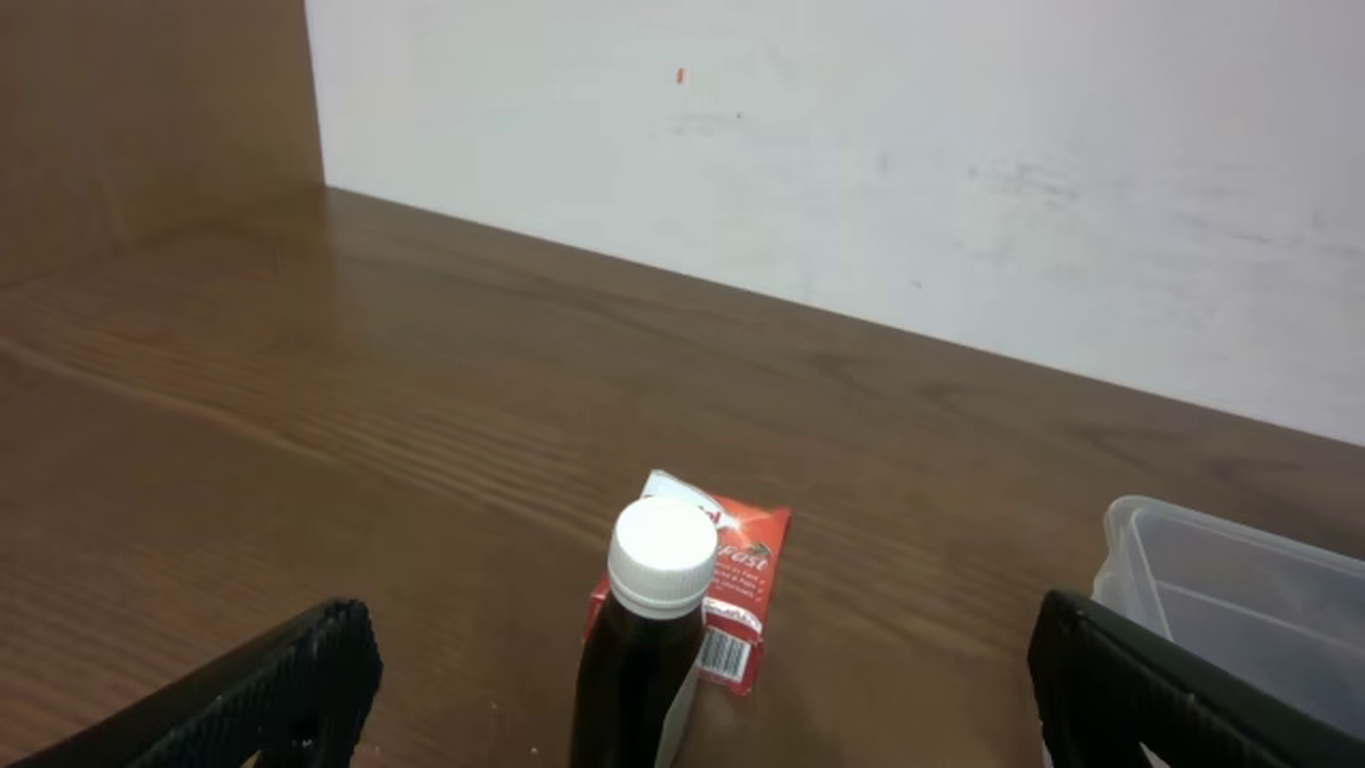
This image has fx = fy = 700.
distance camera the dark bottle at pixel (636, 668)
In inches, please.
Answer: 7.7 inches
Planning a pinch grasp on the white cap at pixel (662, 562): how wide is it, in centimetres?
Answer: 2.8 centimetres
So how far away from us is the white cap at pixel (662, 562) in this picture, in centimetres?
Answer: 18.5 centimetres
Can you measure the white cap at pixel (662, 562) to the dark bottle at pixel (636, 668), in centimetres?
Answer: 3.6 centimetres
